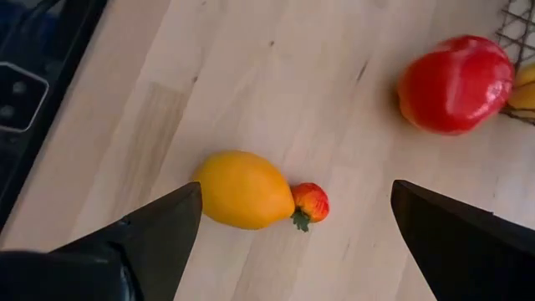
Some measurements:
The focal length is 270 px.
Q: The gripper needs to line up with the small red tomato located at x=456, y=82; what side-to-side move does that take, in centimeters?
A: My estimate is 13 centimeters right.
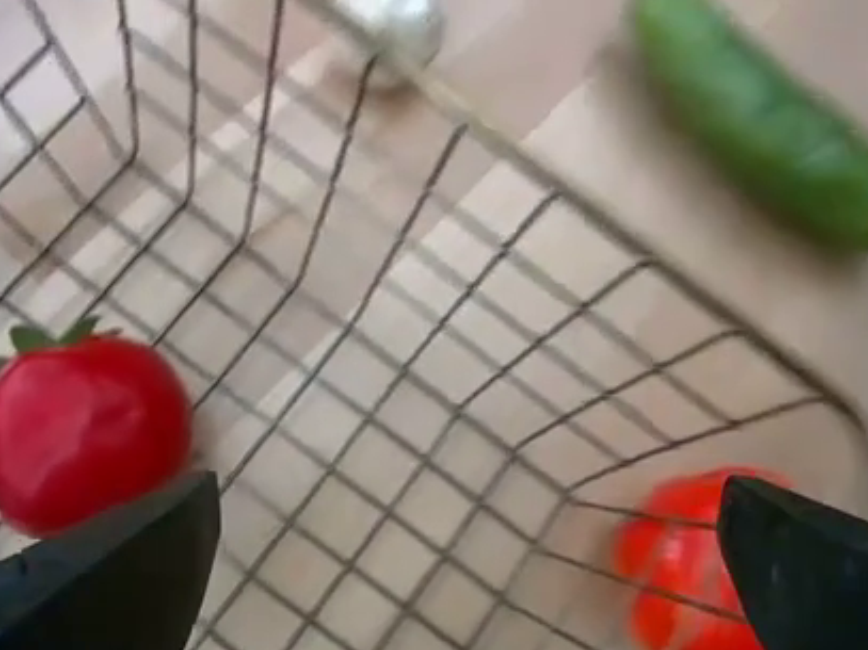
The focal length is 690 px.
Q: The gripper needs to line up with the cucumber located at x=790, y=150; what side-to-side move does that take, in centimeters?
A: My estimate is 16 centimeters right.
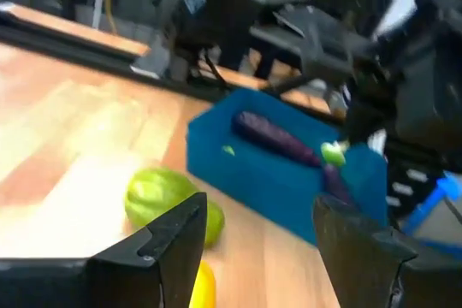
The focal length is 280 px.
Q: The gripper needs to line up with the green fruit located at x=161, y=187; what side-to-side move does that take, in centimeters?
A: My estimate is 8 centimeters left.
